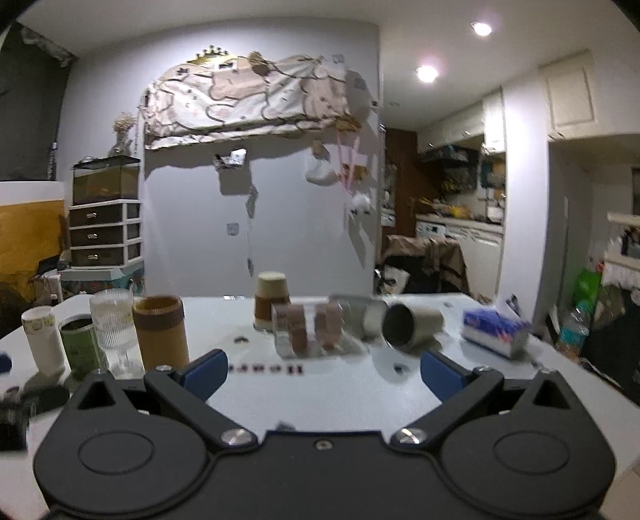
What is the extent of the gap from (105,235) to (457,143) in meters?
2.91

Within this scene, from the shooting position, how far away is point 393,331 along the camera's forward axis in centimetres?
52.3

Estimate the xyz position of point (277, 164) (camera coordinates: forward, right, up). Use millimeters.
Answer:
(1247, -222, 506)

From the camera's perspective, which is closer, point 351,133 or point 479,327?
point 479,327

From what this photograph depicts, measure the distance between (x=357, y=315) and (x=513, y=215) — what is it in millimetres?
1768

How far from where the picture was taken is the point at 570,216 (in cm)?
137.3

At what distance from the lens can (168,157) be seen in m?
1.17

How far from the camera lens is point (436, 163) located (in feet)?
10.18

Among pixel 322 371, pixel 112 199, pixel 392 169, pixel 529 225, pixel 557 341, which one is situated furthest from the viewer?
pixel 392 169

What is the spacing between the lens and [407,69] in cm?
165.3

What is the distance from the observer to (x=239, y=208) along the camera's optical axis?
127.8cm

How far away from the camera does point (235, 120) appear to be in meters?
1.14

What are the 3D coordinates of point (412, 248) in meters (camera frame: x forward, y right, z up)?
(1.356, 0.400, 0.138)

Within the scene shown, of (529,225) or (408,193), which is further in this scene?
(408,193)

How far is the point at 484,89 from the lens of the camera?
1707 mm

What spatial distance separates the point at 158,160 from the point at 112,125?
385mm

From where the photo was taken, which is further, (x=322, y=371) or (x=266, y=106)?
(x=266, y=106)

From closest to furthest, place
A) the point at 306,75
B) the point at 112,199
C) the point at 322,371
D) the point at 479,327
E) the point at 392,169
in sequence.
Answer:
the point at 322,371 → the point at 479,327 → the point at 112,199 → the point at 306,75 → the point at 392,169

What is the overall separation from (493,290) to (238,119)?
197.0cm

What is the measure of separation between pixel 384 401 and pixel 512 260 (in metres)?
1.83

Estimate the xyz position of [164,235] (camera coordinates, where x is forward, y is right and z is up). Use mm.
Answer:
(1260, -775, 205)

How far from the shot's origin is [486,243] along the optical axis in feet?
6.66

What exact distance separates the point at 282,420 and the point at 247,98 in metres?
1.30
